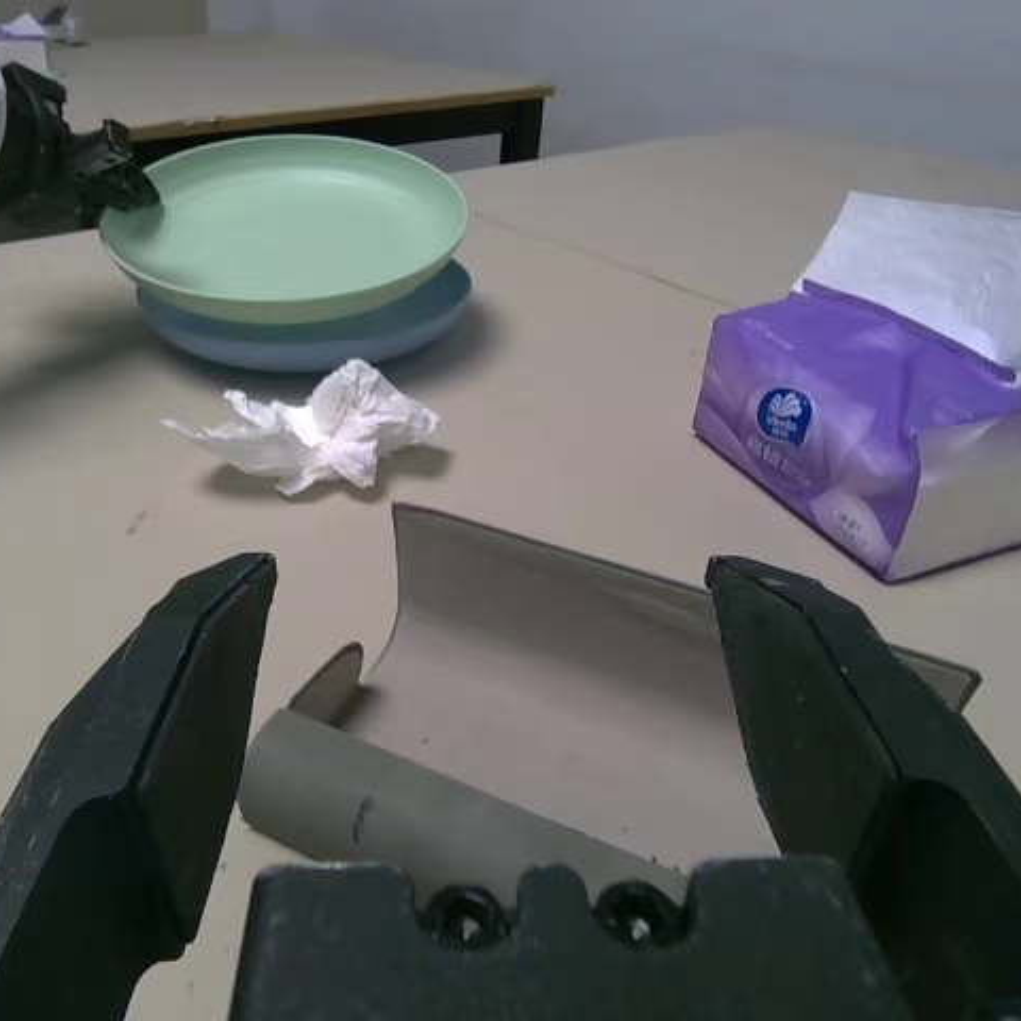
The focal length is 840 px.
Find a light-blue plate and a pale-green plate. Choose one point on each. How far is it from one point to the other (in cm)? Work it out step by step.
Light-blue plate: at (394, 330), depth ≈ 41.0 cm
Pale-green plate: at (283, 228), depth ≈ 48.5 cm
Difference across the image ≈ 9.9 cm
Depth difference = 48.5 − 41.0 = 7.5 cm
Straight-line distance = √(difference across the image² + depth difference²) = √(9.9² + 7.5²) = 12.4 cm
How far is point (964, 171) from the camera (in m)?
0.908
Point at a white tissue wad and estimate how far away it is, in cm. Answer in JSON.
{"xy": [356, 420], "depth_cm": 33.6}
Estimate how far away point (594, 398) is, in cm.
41.1
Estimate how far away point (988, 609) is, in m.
0.284
